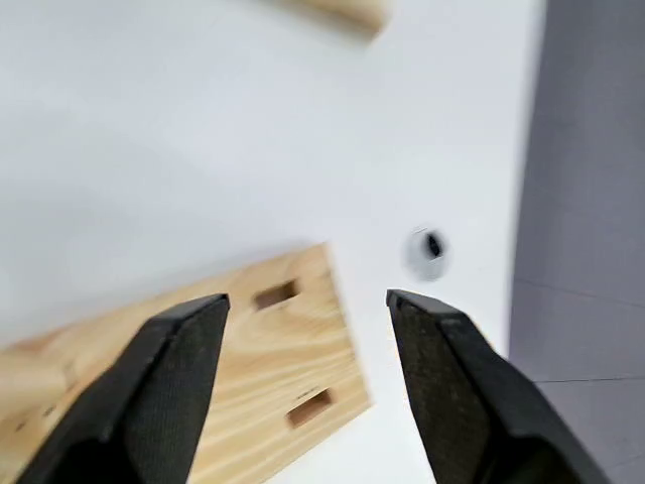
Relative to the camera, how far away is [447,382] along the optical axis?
0.213ft

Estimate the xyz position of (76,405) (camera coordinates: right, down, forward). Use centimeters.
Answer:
(-4.5, 2.6, 5.6)

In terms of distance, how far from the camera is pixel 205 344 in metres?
0.085

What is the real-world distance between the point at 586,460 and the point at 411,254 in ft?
0.758

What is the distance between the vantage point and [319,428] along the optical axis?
19.2 cm

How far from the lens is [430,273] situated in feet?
0.916

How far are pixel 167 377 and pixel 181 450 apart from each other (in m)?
0.021

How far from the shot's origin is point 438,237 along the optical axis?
0.289 metres

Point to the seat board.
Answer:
(253,342)

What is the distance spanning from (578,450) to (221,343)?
9.1cm

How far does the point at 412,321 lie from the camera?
0.085 metres

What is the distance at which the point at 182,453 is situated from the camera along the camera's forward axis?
7.2 centimetres

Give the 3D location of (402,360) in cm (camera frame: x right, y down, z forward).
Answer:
(2.5, 2.9, 9.3)

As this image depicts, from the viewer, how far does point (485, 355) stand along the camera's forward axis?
63 millimetres
